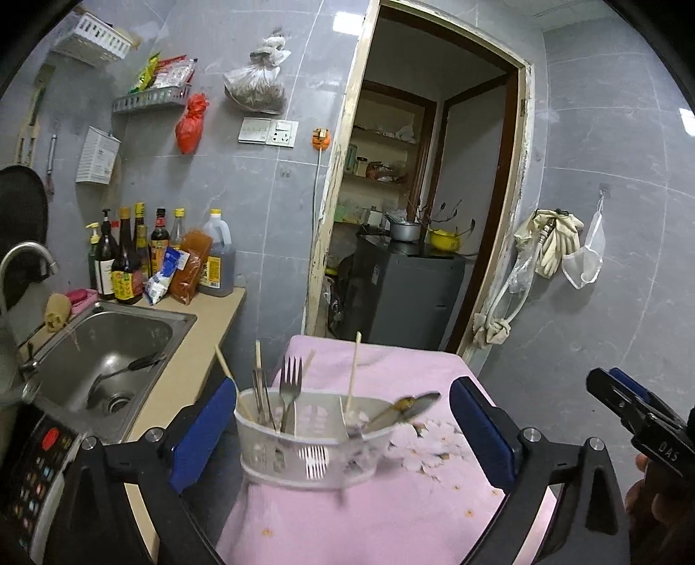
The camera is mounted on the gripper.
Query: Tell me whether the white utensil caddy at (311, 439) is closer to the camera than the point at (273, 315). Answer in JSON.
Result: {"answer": true}
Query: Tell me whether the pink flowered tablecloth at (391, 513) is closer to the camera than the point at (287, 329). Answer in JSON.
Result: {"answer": true}
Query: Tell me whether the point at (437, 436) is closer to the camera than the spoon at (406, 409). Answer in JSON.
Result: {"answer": false}
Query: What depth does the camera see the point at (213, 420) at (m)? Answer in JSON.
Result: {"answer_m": 0.087}
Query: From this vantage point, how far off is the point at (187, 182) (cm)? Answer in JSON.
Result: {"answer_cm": 66.1}
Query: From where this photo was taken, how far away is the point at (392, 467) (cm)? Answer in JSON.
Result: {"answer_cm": 34.0}
